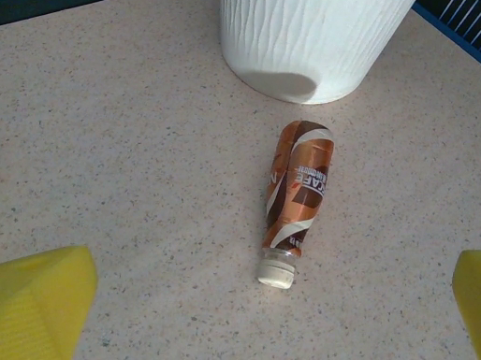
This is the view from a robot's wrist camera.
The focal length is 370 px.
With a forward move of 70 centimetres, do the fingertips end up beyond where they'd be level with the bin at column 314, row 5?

yes

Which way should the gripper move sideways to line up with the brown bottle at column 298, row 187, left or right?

right

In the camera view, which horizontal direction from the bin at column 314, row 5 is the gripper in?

left

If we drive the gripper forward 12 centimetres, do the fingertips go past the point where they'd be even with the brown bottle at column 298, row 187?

no

